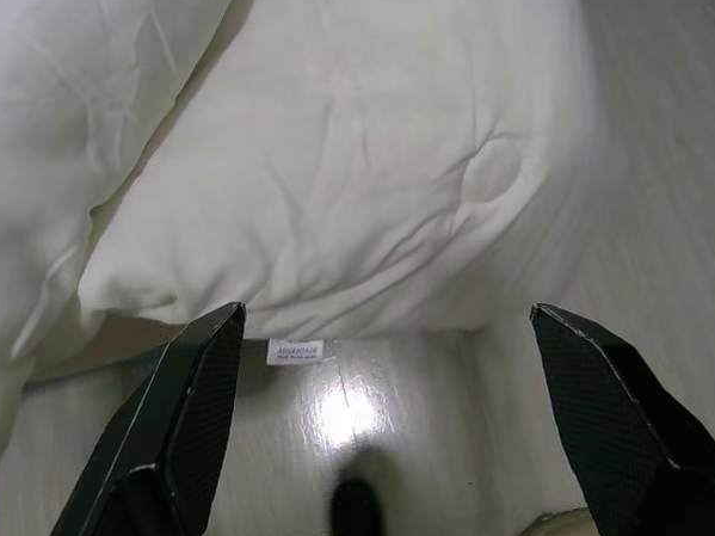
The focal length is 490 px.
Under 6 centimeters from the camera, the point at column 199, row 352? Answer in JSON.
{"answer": false}

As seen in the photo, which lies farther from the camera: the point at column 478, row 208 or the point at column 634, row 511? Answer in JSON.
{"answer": "point at column 478, row 208"}

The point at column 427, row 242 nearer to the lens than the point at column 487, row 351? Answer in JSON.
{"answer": true}

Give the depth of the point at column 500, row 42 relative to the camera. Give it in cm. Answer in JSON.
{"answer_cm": 23.6}

